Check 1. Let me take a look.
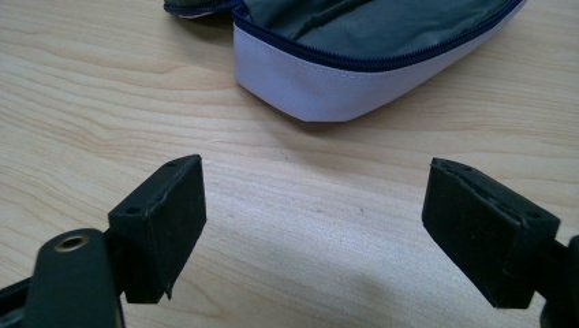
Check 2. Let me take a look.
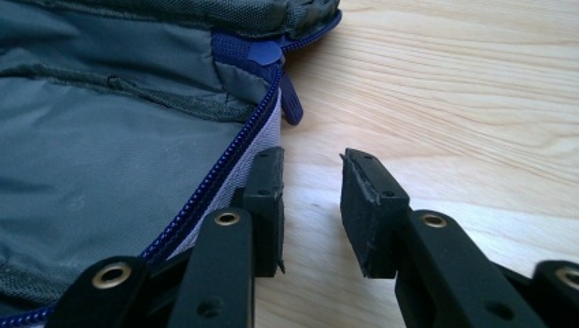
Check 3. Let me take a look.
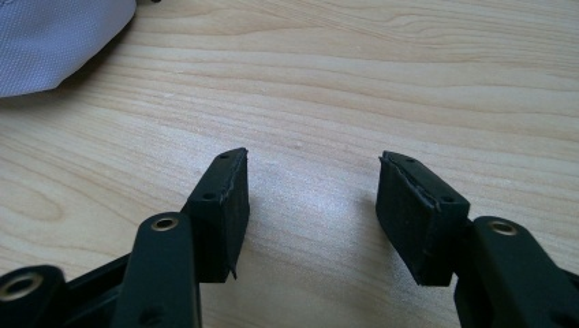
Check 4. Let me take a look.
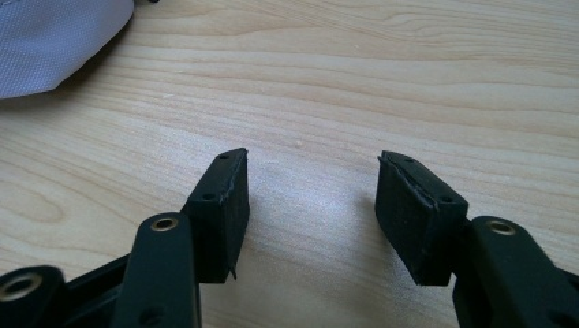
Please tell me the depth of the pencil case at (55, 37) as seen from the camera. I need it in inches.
roughly 4.7 inches
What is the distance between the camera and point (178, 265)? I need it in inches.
roughly 2.1 inches
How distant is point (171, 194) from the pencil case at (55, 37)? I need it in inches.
roughly 3.2 inches
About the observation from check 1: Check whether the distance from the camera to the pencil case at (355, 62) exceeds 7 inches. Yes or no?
no
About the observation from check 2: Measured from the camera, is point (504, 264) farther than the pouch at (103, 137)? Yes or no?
no
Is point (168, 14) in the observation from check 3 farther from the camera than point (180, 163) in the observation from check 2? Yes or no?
yes
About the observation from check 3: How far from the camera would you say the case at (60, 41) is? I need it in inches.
roughly 4.8 inches
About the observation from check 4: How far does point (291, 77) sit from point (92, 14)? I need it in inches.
roughly 3.6 inches
